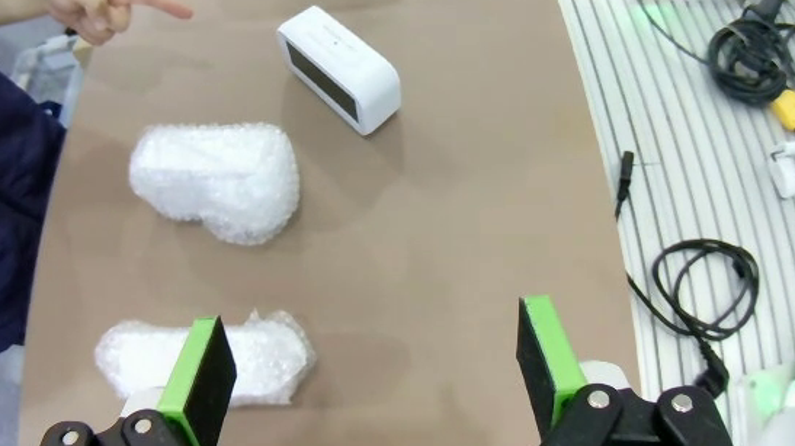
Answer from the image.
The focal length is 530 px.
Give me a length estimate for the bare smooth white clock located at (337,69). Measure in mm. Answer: About 140 mm
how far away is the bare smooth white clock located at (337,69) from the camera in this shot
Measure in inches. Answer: About 18.7 in
